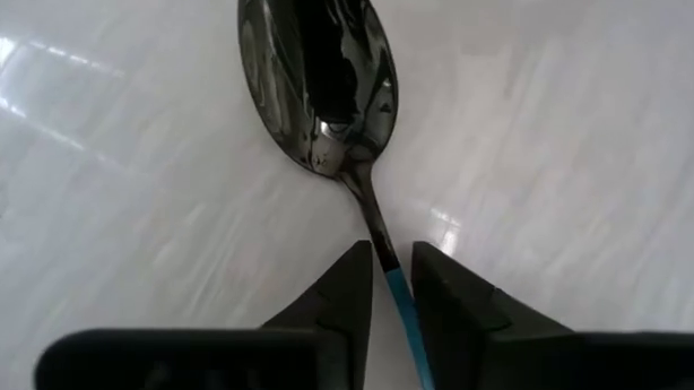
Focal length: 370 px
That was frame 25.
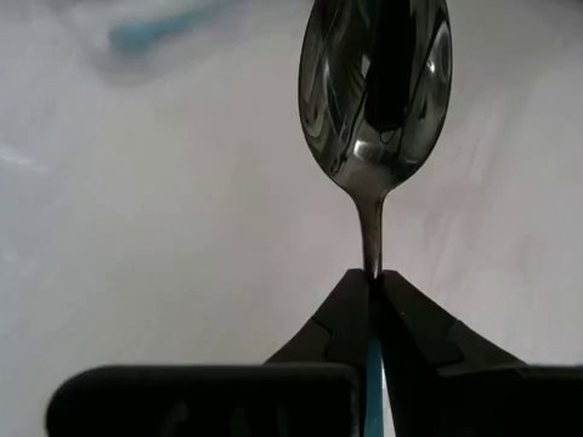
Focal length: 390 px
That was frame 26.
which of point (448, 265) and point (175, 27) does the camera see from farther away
Point (175, 27), by depth.
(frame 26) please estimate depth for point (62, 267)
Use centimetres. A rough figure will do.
I'd estimate 23 centimeters.
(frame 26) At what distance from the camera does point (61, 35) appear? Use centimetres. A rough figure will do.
Roughly 28 centimeters from the viewpoint.
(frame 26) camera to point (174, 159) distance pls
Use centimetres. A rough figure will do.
25 centimeters or so.
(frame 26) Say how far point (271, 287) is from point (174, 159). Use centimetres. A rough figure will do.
The distance is about 10 centimeters.
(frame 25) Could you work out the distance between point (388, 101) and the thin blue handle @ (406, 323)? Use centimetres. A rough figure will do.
The distance is about 6 centimeters.
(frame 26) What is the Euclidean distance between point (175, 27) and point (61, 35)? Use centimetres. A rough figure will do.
It comes to 7 centimeters.
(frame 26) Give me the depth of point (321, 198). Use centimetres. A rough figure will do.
About 25 centimeters from the camera.
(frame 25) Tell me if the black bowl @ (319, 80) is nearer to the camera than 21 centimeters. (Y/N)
Y
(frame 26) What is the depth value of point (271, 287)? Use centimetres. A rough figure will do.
It's 23 centimeters away.
